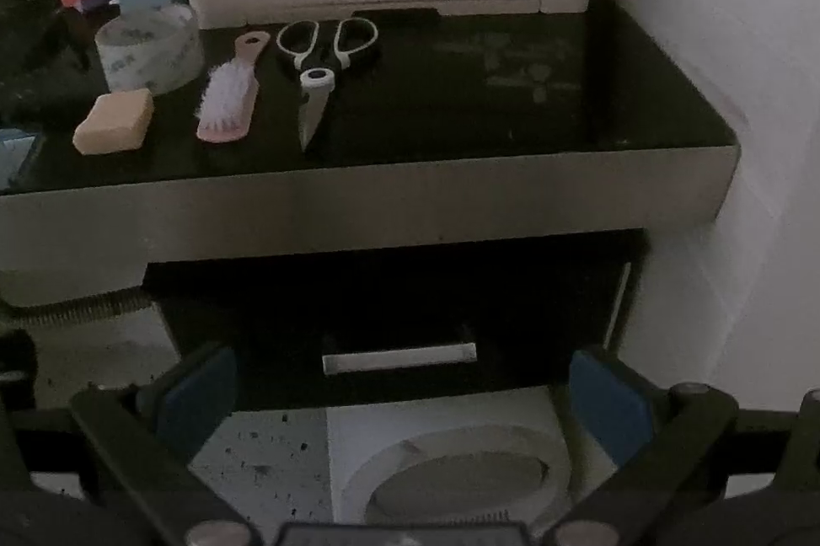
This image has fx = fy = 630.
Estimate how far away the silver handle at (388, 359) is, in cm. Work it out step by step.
Physical size ≈ 14.5 cm
Opposite edges: (323, 366), (477, 351)
Size in the image = √((477 − 323)² + (366 − 351)²) = 155 px
Distance = focal length × physical size ÷ size in the image = 630 × 14.5 ÷ 155 = 58.9 cm
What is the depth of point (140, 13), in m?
0.472
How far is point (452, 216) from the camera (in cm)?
40.9
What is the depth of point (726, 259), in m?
0.433
